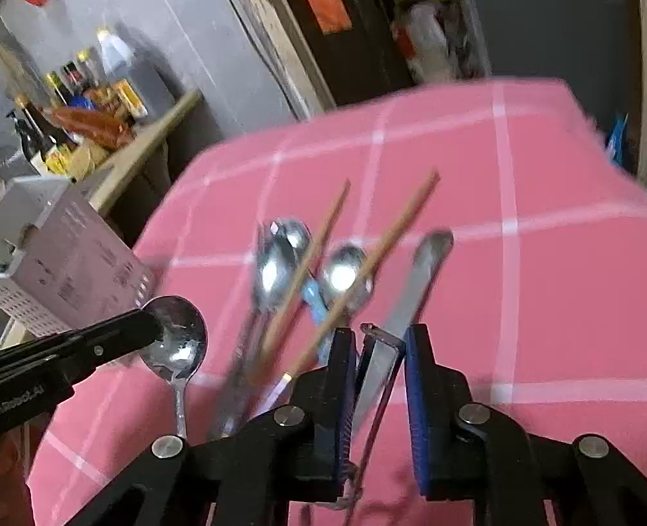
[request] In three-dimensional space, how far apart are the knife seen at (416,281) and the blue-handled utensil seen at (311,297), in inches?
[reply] Straight line: 2.8 inches.
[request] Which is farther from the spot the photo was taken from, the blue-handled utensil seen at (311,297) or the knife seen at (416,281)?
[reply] Probably the blue-handled utensil.
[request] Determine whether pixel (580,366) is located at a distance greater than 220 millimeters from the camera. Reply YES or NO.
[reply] NO
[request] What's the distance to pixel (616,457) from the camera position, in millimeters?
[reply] 54 millimeters from the camera.
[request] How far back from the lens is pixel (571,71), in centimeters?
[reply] Its depth is about 82.2 centimeters.
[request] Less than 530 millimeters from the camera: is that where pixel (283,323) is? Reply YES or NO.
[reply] YES
